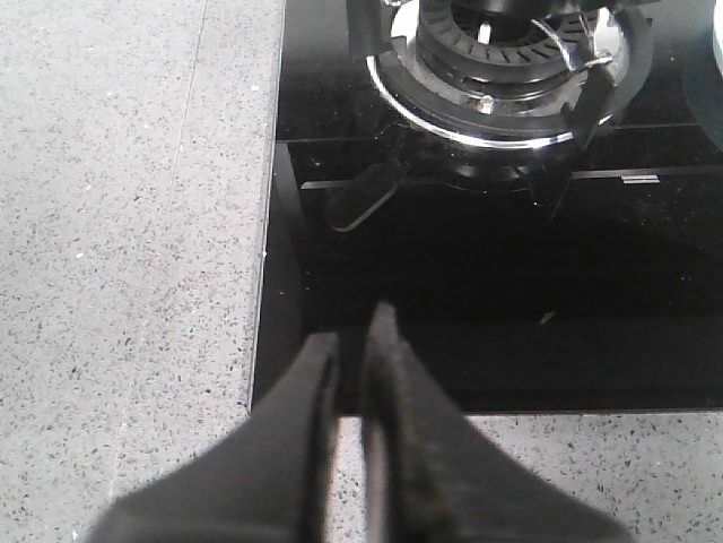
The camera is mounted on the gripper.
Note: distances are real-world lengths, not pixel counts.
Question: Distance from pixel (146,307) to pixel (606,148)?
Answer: about 27.6 cm

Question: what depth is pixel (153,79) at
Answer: about 38.1 cm

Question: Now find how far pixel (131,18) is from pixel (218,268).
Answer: about 23.0 cm

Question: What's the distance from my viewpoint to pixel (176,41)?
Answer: about 39.9 cm

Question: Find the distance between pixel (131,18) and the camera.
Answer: about 41.4 cm

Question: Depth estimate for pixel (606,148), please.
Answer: about 32.9 cm

